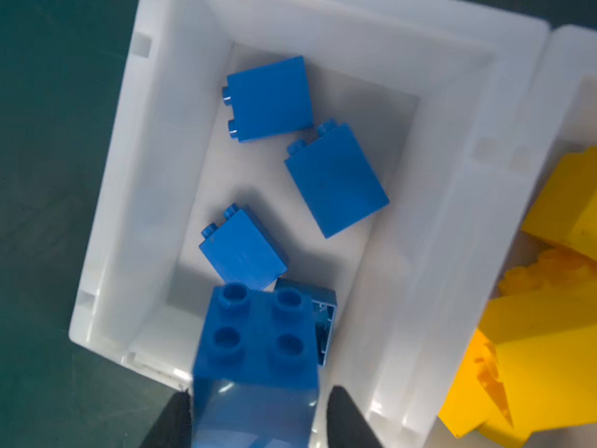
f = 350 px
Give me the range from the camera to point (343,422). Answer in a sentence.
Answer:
The range from the camera to point (343,422) is 0.084 m.
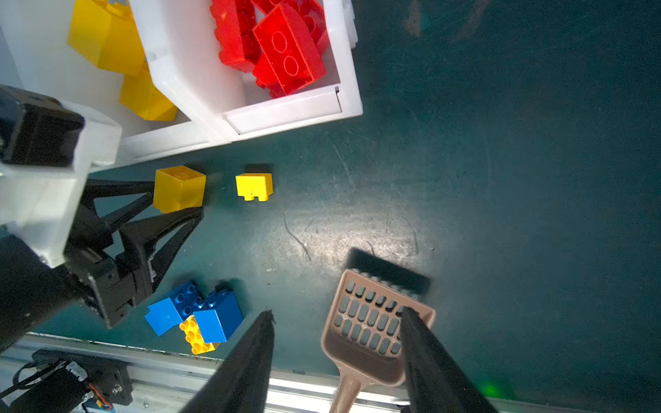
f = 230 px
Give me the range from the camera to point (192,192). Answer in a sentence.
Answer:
The range from the camera to point (192,192) is 0.239 m.
